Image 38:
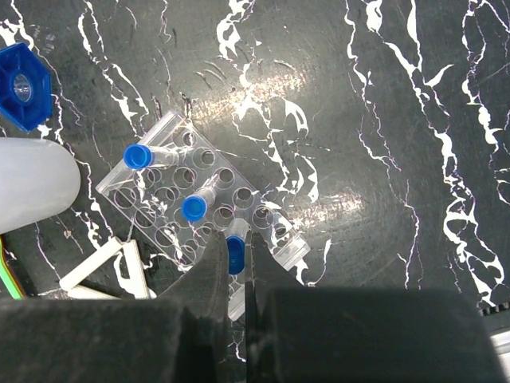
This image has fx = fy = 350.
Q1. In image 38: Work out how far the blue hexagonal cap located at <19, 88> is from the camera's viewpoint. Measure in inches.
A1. 8.9 inches

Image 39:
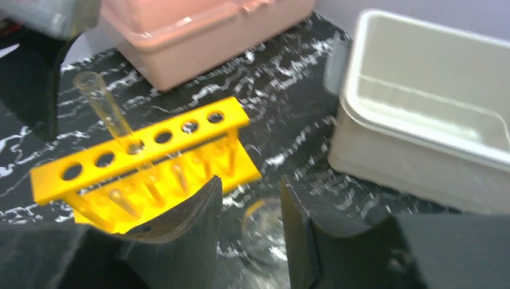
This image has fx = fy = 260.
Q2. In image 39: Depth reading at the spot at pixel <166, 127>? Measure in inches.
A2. 11.7 inches

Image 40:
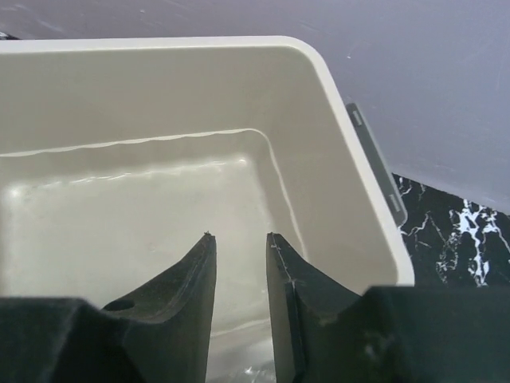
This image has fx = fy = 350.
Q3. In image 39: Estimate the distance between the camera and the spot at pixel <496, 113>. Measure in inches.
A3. 16.2 inches

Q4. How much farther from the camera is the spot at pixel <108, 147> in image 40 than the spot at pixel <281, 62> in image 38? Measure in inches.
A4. 2.1 inches

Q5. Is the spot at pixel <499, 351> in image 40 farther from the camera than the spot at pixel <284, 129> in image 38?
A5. no

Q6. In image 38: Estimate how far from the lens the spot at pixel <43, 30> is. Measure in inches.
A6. 9.8 inches

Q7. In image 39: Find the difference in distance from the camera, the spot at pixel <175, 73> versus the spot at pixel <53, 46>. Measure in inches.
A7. 8.3 inches

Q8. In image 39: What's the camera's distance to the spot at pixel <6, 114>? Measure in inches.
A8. 15.7 inches

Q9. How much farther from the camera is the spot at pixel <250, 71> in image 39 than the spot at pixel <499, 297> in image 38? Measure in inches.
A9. 8.3 inches

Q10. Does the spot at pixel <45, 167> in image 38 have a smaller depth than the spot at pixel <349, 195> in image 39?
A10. yes

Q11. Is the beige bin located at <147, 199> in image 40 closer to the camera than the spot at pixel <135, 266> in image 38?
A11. no

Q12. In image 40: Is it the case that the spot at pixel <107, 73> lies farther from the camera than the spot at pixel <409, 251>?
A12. no

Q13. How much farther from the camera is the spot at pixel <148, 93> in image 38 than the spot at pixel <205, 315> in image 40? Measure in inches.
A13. 6.0 inches

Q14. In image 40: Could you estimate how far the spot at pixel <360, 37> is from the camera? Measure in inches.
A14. 11.5 inches

